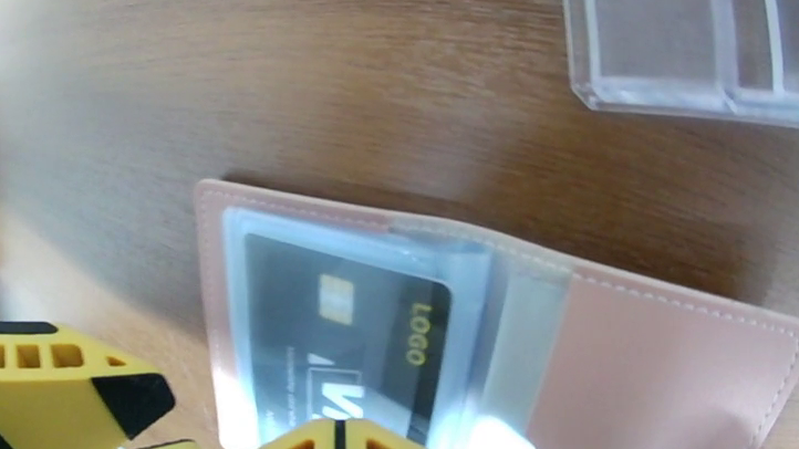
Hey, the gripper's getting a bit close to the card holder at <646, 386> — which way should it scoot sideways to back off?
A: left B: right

A

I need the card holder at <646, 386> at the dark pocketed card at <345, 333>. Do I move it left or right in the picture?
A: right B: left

B

